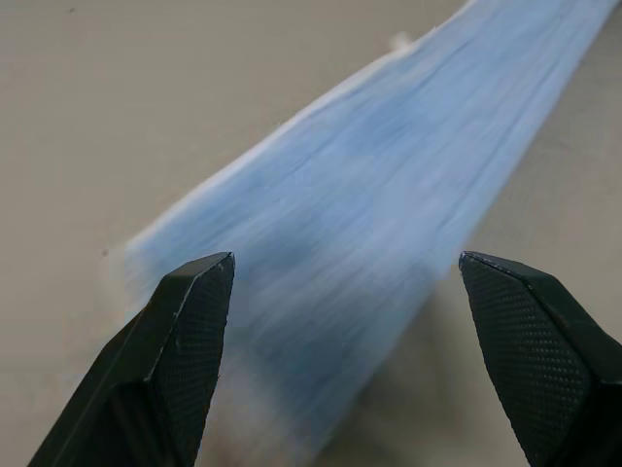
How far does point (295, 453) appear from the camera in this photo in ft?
0.307

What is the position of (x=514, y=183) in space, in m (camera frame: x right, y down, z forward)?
(0.089, -0.023, 0.167)

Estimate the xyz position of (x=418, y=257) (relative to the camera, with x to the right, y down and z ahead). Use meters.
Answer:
(0.037, 0.008, 0.131)

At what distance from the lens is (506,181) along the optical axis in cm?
16.7

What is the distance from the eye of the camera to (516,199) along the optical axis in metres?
0.161

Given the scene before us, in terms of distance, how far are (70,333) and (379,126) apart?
0.147 metres

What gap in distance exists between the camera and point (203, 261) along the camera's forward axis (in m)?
0.093

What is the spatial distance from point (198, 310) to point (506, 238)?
12.2 cm

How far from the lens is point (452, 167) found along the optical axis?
6.39 inches

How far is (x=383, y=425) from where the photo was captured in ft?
0.323

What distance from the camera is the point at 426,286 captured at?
12.5cm

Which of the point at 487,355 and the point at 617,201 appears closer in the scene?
the point at 487,355

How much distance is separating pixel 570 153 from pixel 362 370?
0.155m

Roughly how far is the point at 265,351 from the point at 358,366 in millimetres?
27

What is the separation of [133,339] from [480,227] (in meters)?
0.129

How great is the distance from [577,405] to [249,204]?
0.372 ft

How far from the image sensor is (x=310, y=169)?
0.509ft

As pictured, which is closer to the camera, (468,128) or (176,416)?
(176,416)

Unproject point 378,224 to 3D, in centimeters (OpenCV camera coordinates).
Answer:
(2.4, -0.4, 14.0)

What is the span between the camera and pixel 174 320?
0.216 ft

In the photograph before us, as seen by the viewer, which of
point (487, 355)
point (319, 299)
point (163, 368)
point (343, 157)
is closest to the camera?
point (163, 368)

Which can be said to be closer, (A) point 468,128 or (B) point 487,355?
(B) point 487,355

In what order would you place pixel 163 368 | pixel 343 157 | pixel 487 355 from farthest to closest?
pixel 343 157 > pixel 487 355 > pixel 163 368
